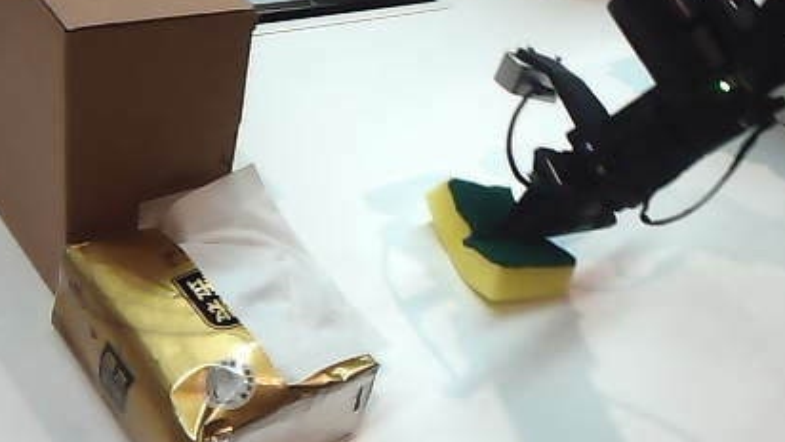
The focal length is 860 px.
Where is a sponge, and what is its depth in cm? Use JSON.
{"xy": [505, 271], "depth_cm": 55.6}
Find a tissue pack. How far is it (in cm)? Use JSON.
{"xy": [212, 416], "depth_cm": 37.2}
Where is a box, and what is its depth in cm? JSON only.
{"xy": [77, 44], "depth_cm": 36.2}
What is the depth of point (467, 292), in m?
0.574
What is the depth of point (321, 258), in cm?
55.5
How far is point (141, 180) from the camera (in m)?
0.435
